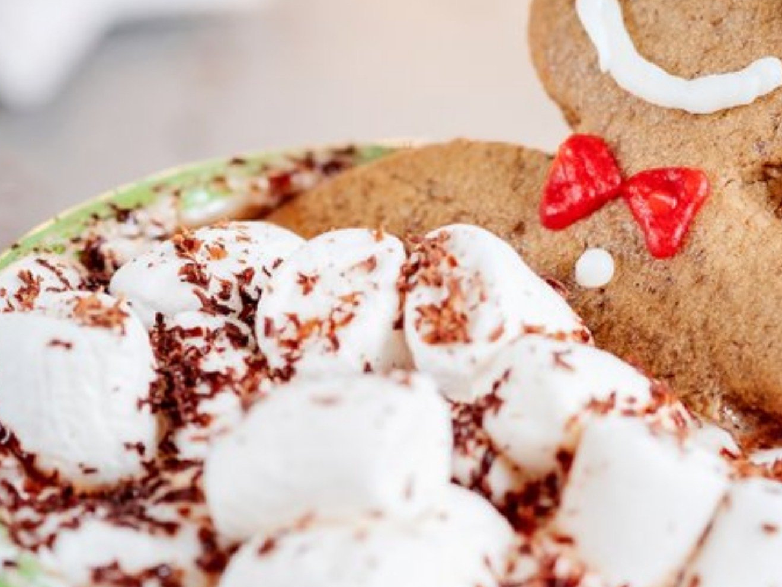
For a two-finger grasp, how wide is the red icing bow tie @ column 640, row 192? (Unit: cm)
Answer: 1.5
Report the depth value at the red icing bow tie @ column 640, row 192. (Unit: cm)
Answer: 25.6
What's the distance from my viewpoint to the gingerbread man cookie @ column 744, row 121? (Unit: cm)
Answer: 25.4
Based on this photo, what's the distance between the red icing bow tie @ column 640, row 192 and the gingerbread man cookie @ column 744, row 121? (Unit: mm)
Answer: 12
